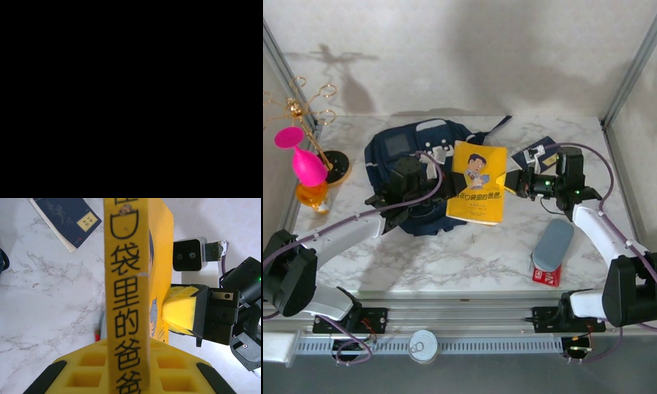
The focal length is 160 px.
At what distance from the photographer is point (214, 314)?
0.191 m

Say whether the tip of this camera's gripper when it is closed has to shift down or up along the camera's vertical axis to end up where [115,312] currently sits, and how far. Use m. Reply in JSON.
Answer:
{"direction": "up", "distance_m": 0.024}

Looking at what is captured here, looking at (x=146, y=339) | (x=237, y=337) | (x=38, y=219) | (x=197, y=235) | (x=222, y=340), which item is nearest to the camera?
(x=146, y=339)

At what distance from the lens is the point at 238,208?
51.1cm

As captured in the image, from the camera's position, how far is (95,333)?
0.401m

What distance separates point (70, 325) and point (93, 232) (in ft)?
1.007

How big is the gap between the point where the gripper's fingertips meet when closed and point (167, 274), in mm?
89

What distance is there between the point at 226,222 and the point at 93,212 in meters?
0.440

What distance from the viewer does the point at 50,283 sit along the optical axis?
1.054 feet

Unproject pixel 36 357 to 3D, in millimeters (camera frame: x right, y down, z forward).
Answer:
(-156, 104, 265)

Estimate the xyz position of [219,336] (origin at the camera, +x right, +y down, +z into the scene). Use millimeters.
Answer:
(105, 48, 186)

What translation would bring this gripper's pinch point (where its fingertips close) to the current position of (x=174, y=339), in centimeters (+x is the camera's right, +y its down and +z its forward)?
(18.9, 15.6, 58.1)

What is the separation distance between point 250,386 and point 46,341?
70.5cm

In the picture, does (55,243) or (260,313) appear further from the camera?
(55,243)

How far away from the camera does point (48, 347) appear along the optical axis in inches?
11.26

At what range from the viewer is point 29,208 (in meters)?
0.316

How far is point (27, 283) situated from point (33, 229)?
0.117 meters

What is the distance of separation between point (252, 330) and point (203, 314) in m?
0.122

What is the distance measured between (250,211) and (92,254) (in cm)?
51.2

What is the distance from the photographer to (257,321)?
24.0cm

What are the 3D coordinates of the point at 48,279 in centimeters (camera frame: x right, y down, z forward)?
(-16.4, -3.3, 32.0)

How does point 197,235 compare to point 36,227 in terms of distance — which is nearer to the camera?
point 36,227

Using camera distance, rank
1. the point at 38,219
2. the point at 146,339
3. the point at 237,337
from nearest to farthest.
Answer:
the point at 146,339 < the point at 237,337 < the point at 38,219

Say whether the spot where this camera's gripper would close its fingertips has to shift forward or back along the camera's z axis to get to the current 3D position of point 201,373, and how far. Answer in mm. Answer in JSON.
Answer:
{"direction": "back", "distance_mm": 39}

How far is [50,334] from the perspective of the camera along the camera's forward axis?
297 millimetres

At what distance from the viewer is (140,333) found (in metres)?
0.049
